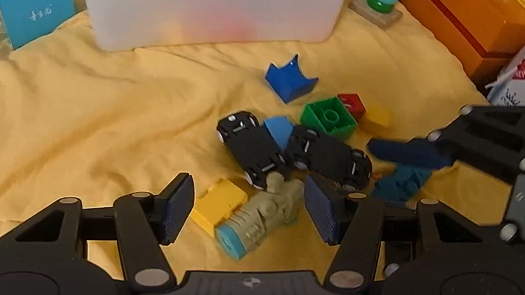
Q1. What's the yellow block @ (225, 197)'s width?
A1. Somewhere near 2.1 cm.

